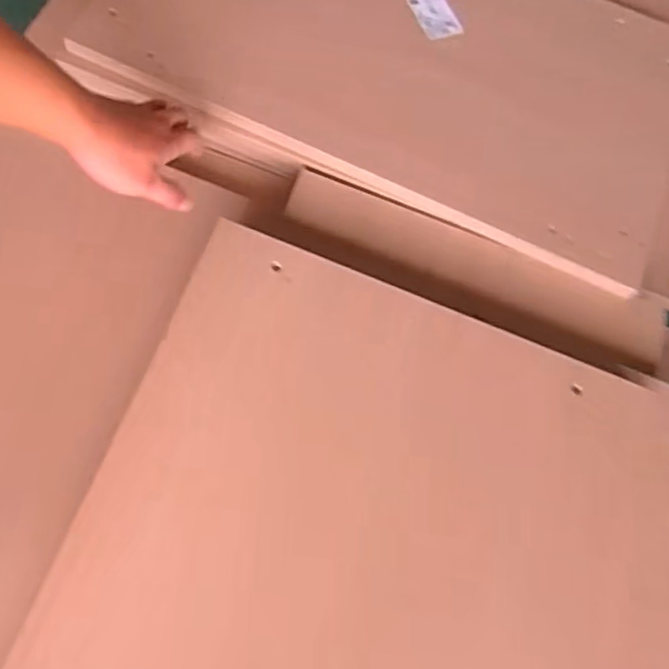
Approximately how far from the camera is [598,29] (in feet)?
2.46

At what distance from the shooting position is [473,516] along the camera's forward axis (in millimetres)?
561

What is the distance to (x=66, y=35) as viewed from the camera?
614 mm

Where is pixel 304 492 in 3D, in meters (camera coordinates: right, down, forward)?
(-0.029, 0.127, 0.556)

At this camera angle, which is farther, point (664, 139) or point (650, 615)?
point (664, 139)

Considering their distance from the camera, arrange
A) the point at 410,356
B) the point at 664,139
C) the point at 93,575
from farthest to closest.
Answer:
the point at 664,139, the point at 410,356, the point at 93,575

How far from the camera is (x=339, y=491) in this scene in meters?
0.56

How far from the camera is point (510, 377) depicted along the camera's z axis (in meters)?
0.58

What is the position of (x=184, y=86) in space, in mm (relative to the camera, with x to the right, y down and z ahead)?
(-151, -250, 632)

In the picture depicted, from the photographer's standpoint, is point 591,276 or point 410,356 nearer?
point 410,356

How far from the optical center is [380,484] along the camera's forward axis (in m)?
0.56

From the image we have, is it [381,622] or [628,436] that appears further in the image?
[628,436]

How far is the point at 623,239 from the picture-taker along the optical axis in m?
0.68

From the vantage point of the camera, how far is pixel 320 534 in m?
0.55

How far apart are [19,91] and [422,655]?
0.48m

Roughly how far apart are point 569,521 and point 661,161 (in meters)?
0.38

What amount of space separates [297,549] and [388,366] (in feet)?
0.54

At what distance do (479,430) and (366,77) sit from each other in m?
0.38

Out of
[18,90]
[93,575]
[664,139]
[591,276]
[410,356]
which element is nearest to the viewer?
[18,90]

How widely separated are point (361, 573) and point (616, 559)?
19.4 centimetres

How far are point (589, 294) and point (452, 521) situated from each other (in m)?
0.25

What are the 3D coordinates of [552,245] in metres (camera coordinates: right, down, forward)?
(0.193, -0.085, 0.660)

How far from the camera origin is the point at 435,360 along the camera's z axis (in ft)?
1.88
